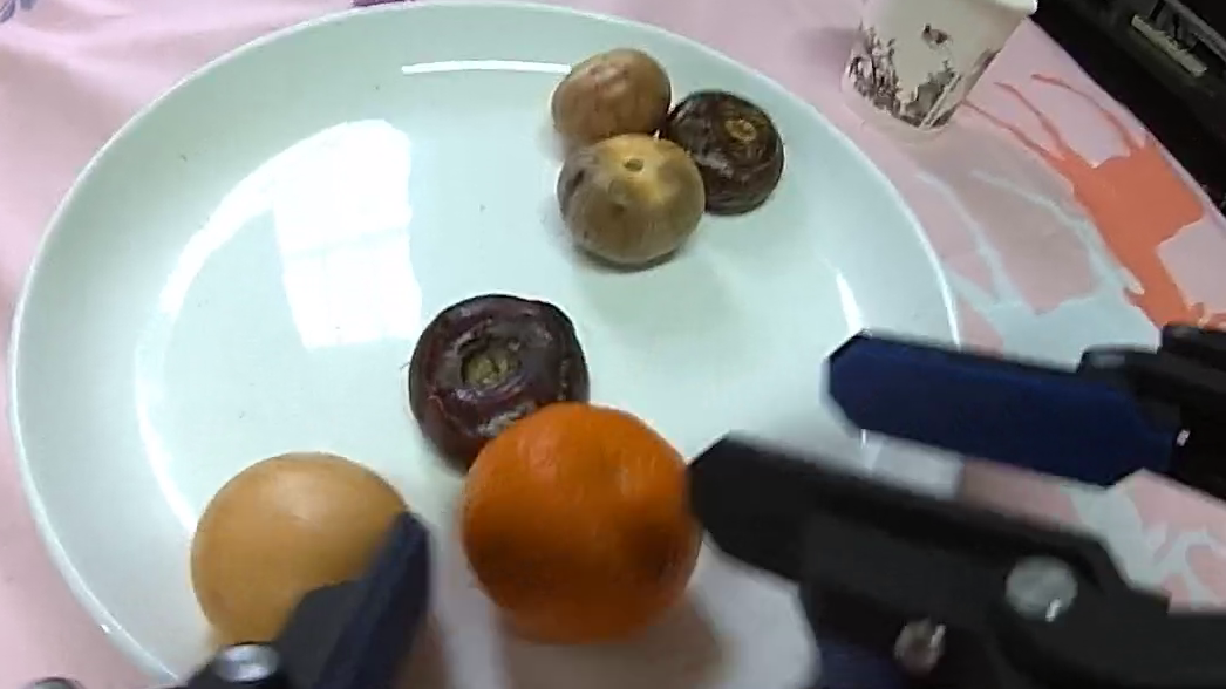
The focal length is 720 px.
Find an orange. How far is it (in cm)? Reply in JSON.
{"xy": [580, 533], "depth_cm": 11.5}
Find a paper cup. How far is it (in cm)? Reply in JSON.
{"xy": [945, 4], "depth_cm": 23.7}
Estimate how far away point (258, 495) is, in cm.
11.7
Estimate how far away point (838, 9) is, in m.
0.353
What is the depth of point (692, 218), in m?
0.205
